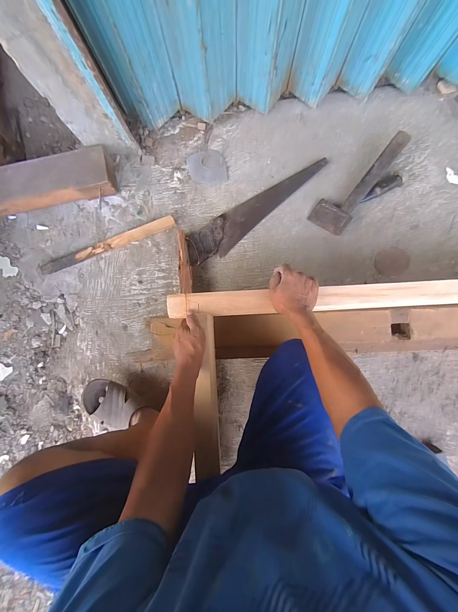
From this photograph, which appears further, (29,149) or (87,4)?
(29,149)

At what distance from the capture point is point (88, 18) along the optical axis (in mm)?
535

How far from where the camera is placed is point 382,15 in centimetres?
59.8

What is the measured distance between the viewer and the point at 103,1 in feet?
1.57

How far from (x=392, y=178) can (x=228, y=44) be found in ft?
1.83

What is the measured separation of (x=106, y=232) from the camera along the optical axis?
2.695ft

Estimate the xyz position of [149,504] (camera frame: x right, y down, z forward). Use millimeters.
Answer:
(-106, 262, 334)

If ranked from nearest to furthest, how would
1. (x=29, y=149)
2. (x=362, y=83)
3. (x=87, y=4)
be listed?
(x=87, y=4) → (x=362, y=83) → (x=29, y=149)

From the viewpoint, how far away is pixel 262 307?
574mm

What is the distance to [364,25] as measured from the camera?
63.0cm

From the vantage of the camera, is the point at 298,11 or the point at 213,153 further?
the point at 213,153

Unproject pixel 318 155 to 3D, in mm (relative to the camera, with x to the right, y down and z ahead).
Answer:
(277, -466, 783)

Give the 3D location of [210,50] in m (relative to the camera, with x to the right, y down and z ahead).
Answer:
(-0.044, -0.607, 0.600)

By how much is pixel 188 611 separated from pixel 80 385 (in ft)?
2.37

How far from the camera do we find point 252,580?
0.740 ft

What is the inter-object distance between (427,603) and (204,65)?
920 mm

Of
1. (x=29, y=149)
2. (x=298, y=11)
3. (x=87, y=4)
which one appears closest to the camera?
(x=87, y=4)

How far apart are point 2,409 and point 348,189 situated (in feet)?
4.15

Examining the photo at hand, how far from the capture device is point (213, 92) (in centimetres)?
70.3

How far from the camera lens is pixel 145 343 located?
0.79 metres

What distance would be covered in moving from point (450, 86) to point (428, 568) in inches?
47.01

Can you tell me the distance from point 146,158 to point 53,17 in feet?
1.21
